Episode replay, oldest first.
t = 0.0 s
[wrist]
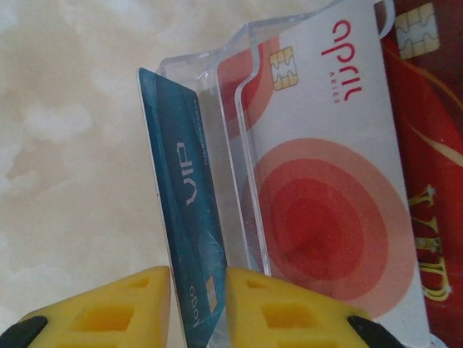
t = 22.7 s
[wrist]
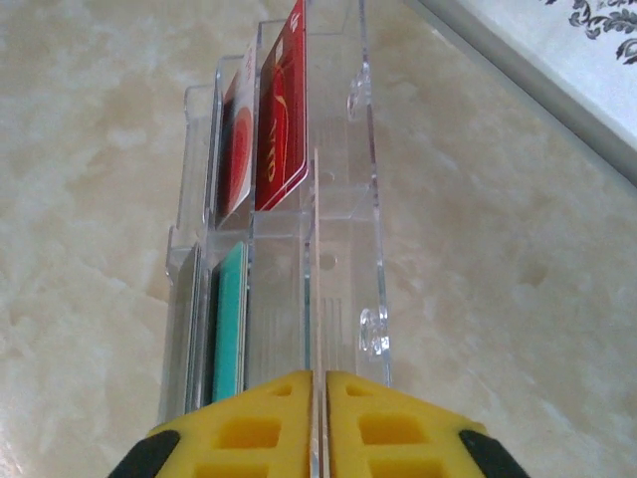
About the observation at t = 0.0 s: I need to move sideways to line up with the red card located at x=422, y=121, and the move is 5 centimeters to the right.
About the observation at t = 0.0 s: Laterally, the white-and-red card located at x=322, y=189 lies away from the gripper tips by 3 centimeters to the right.
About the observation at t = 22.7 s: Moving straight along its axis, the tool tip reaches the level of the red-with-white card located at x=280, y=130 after 10 centimeters.
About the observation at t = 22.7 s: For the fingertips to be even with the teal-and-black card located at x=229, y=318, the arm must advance 5 centimeters.
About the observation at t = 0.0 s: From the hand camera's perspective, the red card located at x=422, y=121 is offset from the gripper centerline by 5 centimeters up.
